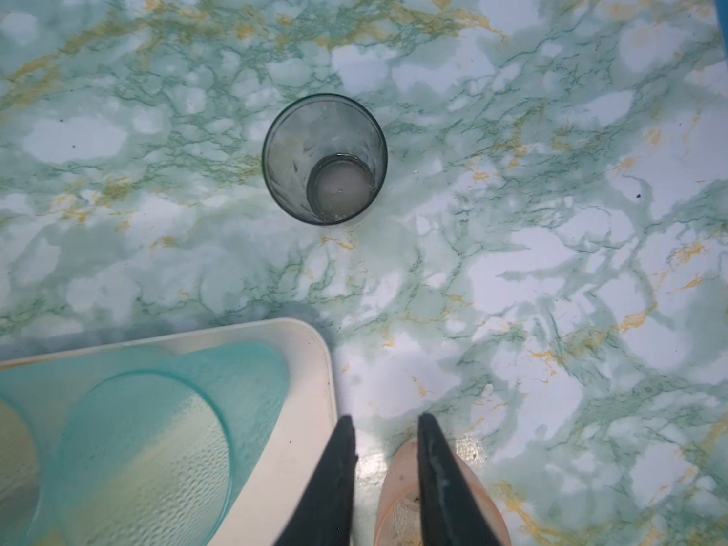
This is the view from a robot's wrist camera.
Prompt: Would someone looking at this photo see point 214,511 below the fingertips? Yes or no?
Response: Yes.

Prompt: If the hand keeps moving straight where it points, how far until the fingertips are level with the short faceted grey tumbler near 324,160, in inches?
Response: I'd say 8.1 in.

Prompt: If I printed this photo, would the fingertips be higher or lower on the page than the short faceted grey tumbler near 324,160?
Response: In the photo, the fingertips appear lower than the short faceted grey tumbler near 324,160.

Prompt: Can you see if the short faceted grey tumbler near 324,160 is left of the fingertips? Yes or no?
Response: yes

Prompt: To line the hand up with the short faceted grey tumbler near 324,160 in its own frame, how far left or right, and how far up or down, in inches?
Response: The gripper should go 1.7 in left and 1.1 in up.

